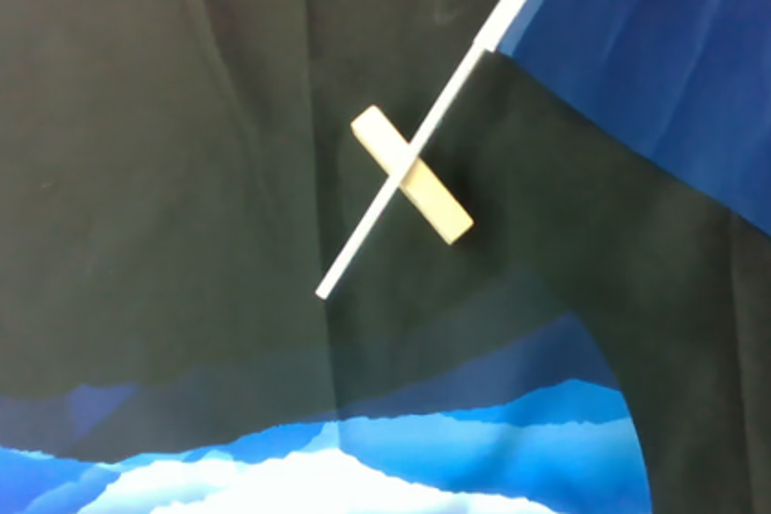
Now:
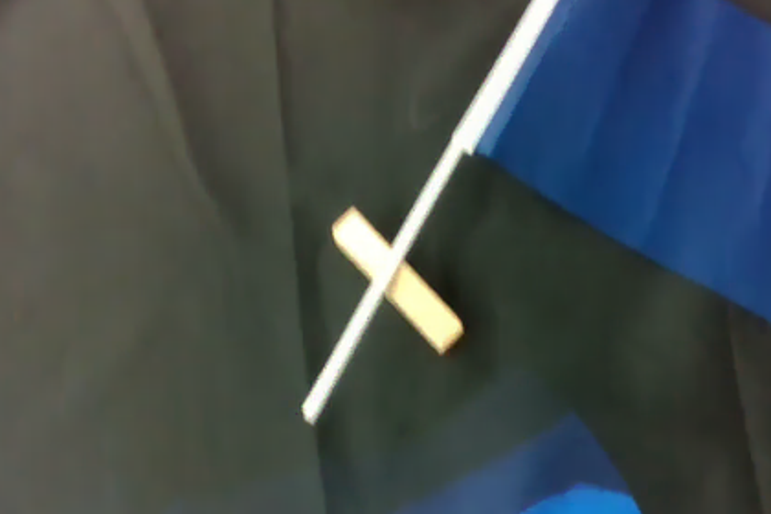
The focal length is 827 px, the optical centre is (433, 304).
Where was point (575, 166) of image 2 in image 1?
[594, 71]
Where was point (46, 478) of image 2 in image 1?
[75, 337]
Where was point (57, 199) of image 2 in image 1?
[91, 72]
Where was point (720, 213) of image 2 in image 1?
[733, 127]
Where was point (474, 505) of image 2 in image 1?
[472, 390]
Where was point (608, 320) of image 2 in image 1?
[613, 225]
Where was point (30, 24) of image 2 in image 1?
out of view
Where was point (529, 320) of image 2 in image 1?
[537, 220]
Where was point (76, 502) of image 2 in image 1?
[101, 360]
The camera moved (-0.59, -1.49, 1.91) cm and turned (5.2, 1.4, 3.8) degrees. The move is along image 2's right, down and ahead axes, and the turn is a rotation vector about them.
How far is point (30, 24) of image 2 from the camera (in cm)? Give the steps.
In image 1: out of view, so can't triangulate
Estimated depth ≈ 41.4 cm
